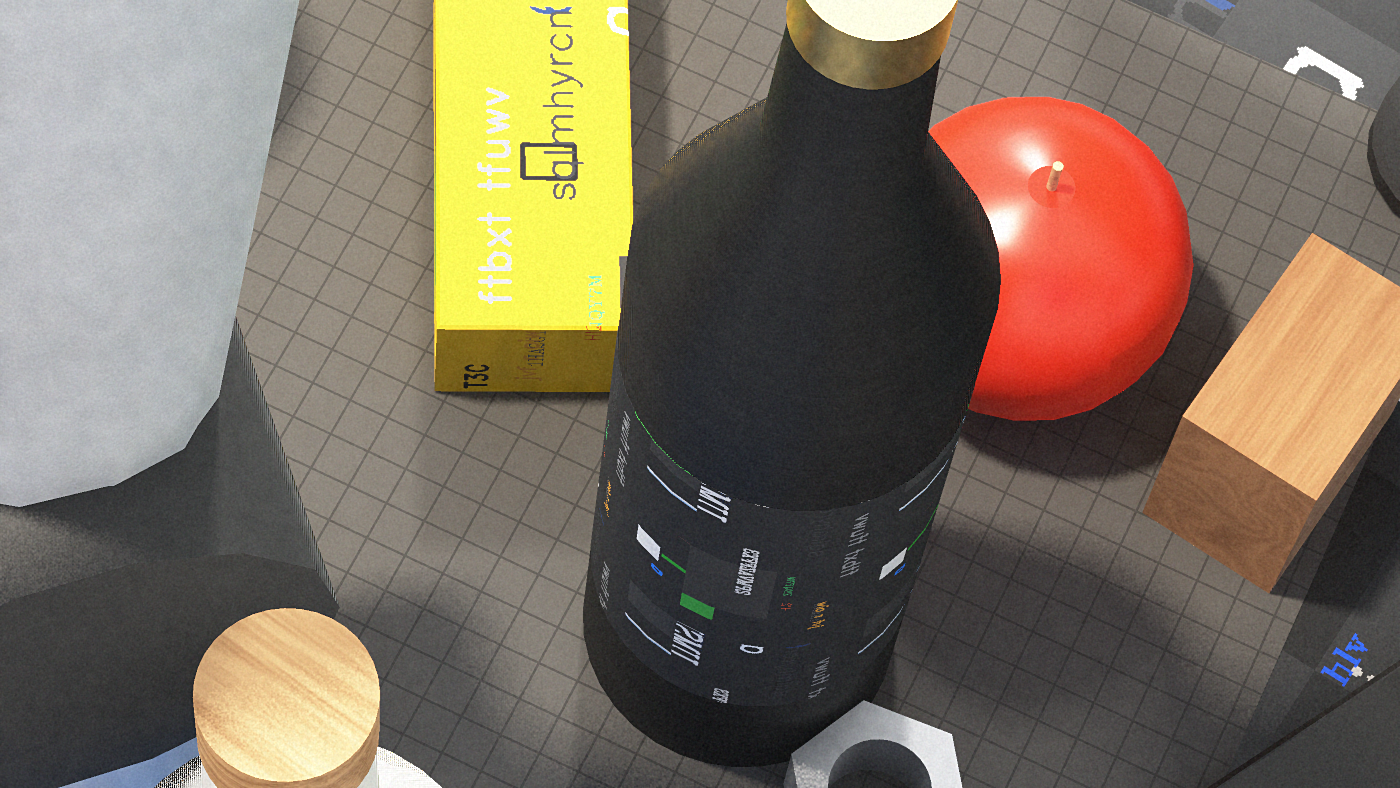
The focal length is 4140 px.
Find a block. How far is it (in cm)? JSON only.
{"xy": [1284, 415], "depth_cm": 97.7}
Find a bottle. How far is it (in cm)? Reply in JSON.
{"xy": [787, 393], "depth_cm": 81.5}
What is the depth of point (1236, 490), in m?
0.99
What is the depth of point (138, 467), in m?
0.75
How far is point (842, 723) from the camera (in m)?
0.97
